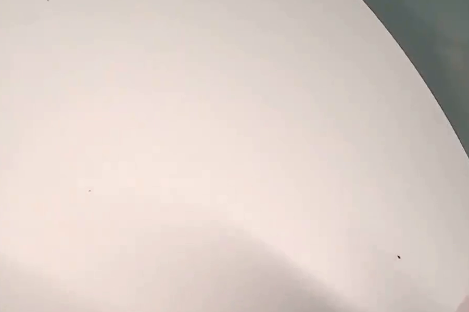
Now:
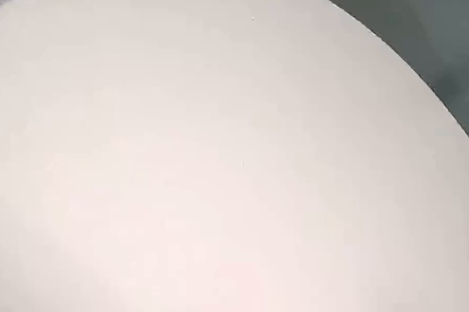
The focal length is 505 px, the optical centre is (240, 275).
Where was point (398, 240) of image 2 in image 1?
[261, 80]
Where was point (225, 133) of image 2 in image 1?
out of view
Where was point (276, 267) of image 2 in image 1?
[99, 101]
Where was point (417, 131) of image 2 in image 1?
out of view
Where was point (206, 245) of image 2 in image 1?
[6, 80]
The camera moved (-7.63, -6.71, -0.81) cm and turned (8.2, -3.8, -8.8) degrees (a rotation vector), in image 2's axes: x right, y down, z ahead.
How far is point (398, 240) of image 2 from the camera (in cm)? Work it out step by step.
Same point in image 1: (261, 80)
Lens distortion: small
Corrected for the turn = (261, 80) rotated by (-8.2, 3.8, 8.8) degrees = (316, 166)
Disparity in x = 316 - 398 = -82 px
Pixels from centre = 316 - 240 = 76 px
Depth = (focal length × move right - pixels from centre × move ahead) / disparity = (505 × (-7.63) - 76 × (-0.81)) / (-82) = (-3853.15 - (-61.56)) / (-82) = -3791.59 / (-82) = 46.2 cm
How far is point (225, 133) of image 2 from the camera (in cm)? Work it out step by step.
Same point in image 1: out of view, so can't triangulate
Depth ≈ 34.0 cm
